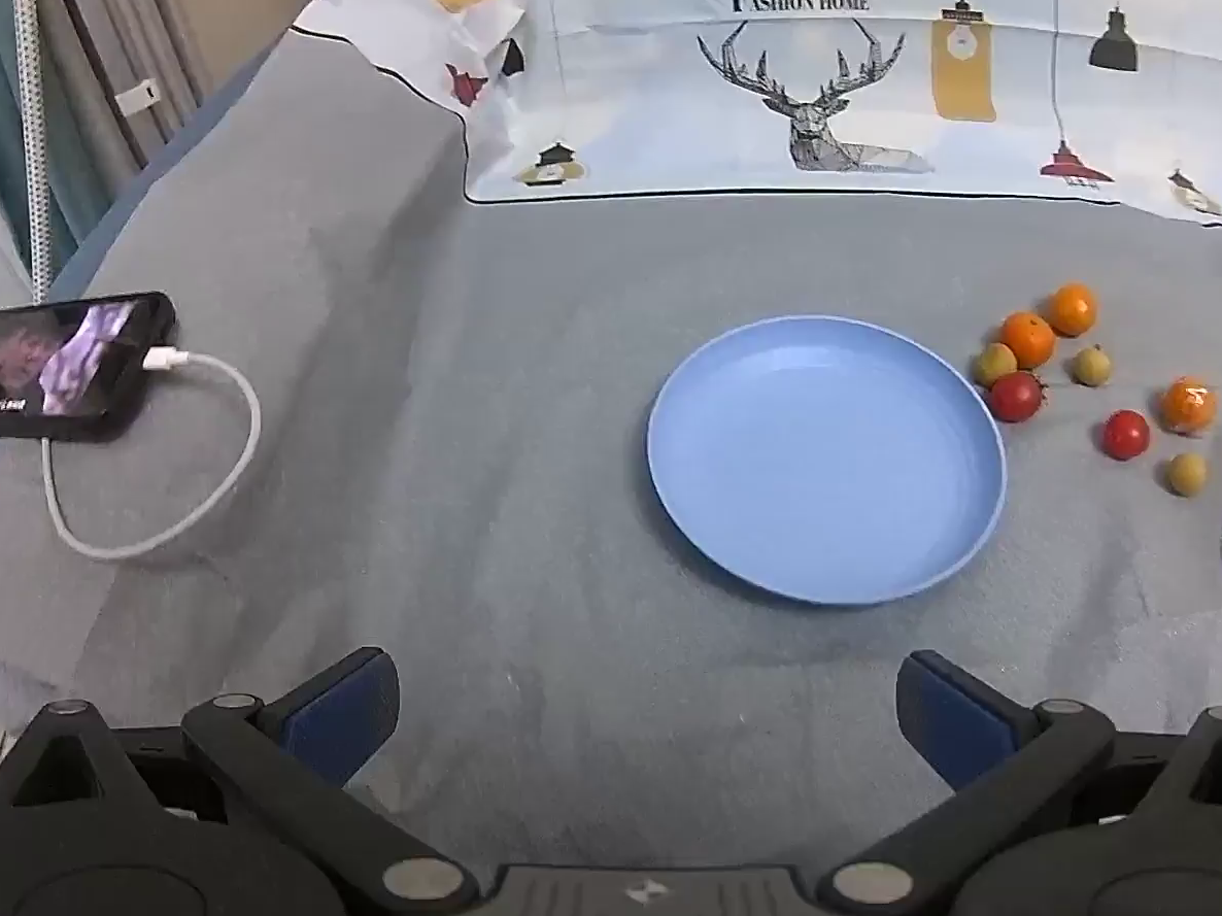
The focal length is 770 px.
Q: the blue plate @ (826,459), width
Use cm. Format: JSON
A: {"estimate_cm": 19.7}
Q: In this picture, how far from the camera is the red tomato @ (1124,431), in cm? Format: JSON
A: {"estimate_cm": 40.3}
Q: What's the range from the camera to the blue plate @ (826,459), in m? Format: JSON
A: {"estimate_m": 0.412}
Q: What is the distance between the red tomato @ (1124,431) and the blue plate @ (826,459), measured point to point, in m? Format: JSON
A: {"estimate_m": 0.192}
